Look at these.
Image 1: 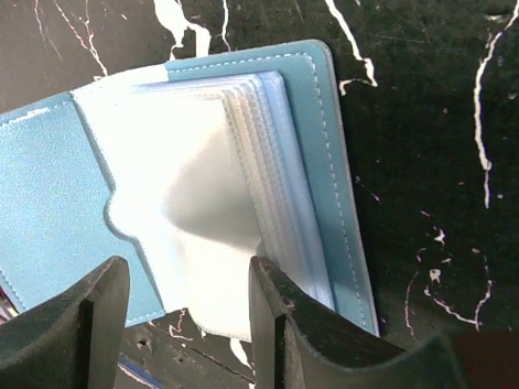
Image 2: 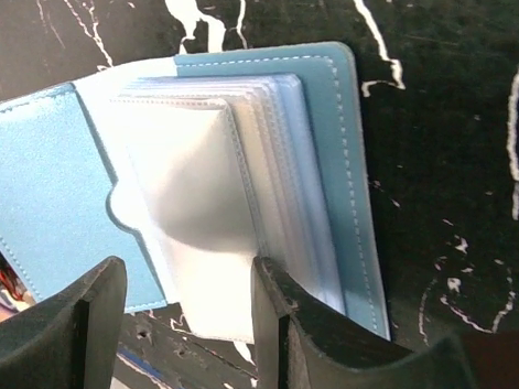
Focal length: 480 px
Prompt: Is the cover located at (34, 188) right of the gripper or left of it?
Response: left

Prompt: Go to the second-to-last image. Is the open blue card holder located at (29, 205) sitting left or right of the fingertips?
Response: left

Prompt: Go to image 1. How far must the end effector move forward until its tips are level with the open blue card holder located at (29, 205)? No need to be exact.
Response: roughly 3 cm

